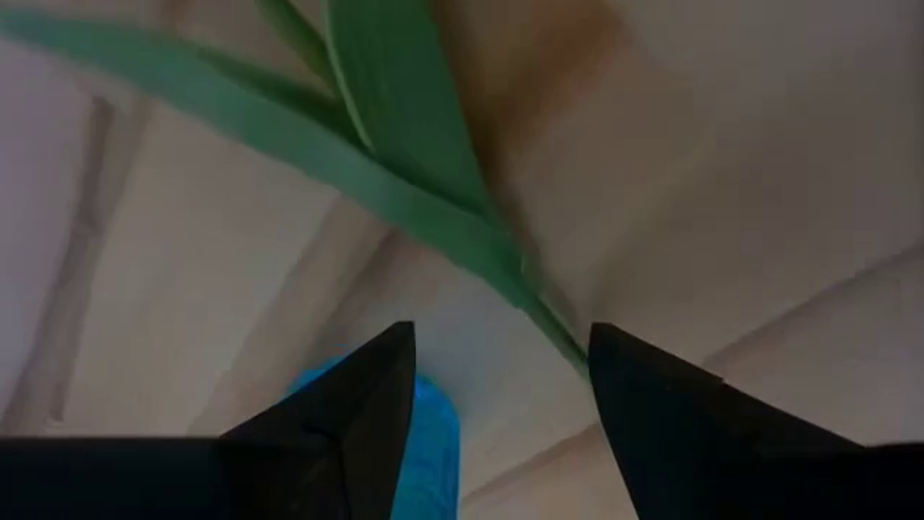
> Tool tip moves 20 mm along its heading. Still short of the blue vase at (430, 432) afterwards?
no
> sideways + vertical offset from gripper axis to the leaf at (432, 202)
17 mm left and 32 mm up
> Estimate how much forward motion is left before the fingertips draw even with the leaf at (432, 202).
7 mm
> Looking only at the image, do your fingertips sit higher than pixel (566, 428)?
yes
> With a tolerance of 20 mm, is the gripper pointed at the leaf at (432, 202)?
no
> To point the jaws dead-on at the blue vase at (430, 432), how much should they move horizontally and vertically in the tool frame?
20 mm left and 32 mm down
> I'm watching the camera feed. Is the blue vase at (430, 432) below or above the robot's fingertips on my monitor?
below
